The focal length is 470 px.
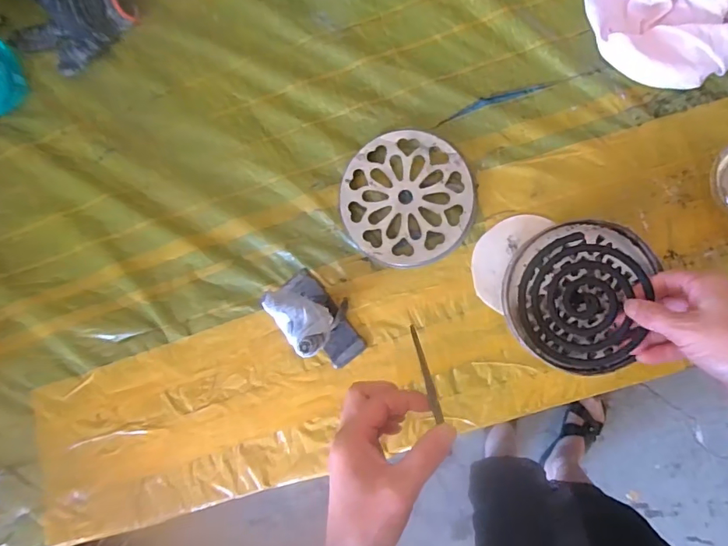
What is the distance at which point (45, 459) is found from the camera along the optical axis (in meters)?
0.578

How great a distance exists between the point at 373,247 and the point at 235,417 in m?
0.238

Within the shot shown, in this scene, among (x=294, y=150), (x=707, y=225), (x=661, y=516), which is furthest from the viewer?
(x=661, y=516)

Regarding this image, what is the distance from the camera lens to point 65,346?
580 mm

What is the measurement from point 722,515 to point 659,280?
3.513ft

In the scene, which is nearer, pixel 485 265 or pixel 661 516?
pixel 485 265

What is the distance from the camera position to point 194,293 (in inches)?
21.67

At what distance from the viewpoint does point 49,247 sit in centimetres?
59.3

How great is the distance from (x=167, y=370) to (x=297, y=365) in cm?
14.8

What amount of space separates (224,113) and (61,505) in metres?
0.469

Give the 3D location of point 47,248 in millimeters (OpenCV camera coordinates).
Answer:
(-361, -28, 593)

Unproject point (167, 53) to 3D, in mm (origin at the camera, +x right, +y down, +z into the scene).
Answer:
(-219, -248, 567)

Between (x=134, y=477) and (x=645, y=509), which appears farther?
(x=645, y=509)

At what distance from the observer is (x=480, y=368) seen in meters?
0.476

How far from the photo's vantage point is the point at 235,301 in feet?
1.783

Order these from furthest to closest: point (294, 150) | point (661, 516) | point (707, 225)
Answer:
point (661, 516) → point (294, 150) → point (707, 225)

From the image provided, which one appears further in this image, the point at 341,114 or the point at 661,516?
the point at 661,516

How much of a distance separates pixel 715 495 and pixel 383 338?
1.093 metres

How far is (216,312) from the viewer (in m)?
0.543

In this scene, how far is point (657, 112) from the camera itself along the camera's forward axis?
1.473 ft

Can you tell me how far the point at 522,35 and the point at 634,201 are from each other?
0.207 metres

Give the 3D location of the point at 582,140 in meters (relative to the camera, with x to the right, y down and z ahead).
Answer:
(0.226, -0.136, 0.465)

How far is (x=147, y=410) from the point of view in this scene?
55.3 cm
